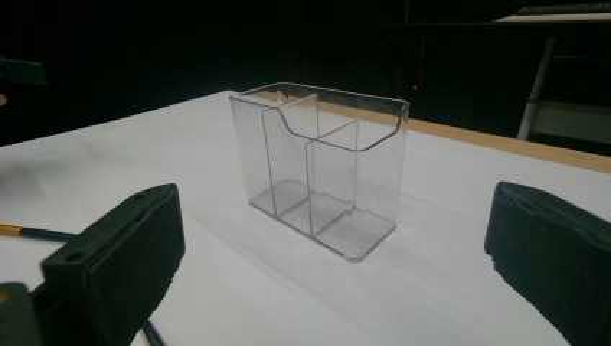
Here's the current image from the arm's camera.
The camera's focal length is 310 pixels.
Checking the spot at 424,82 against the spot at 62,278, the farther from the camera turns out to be the spot at 424,82.
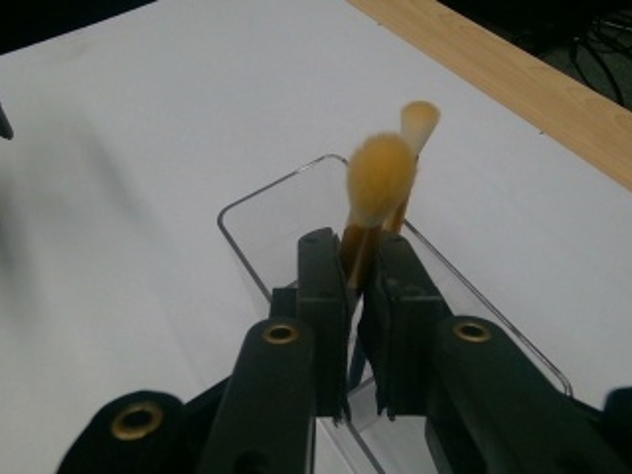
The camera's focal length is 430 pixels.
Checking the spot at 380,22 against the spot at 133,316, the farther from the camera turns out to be the spot at 380,22.
